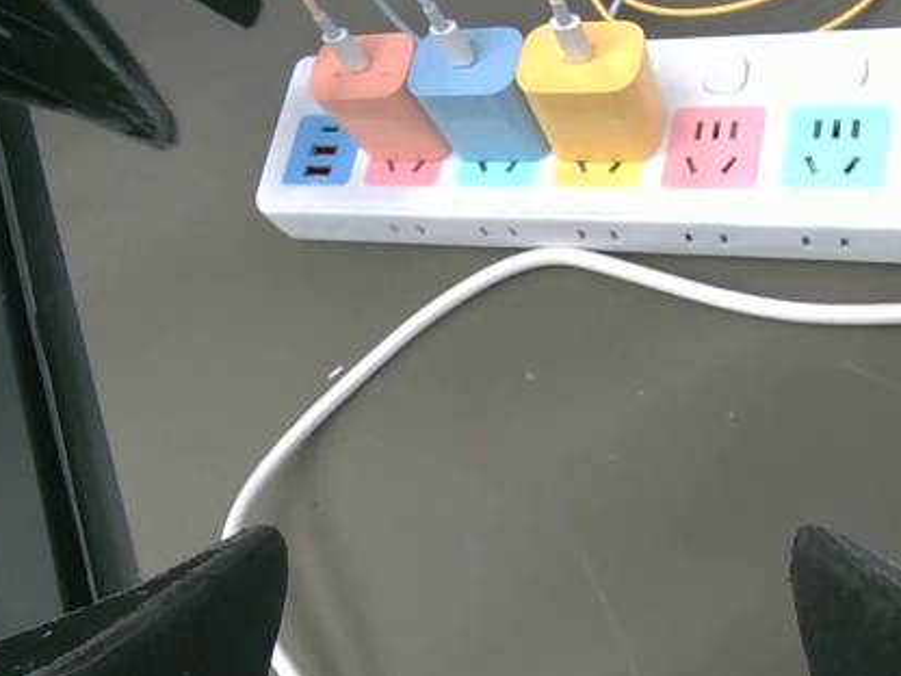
[request] An arrow in the image starts at the orange plug at (380, 100) and ends at the yellow plug at (594, 87). Ignoring vertical movement, which way does it point, right or left?
Options: right | left
[reply] right
[request] If you stood in front of the camera facing into its lens, which hand would be on the side of the yellow plug at (594, 87): right or left?
Options: right | left
[reply] left
[request] Turning the photo 90 degrees so its left edge becomes the bottom, would the orange plug at (380, 100) be above or below the gripper?
Options: below | above
[reply] below
